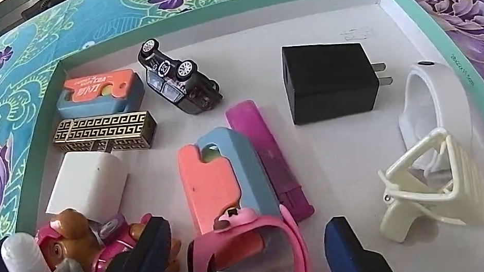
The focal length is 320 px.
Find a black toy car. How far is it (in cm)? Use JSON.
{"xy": [179, 81], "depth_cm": 18.5}
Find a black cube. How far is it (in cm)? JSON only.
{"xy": [328, 81], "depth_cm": 16.5}
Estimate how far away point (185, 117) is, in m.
0.20
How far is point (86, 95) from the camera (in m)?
0.21
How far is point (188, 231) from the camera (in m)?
0.16
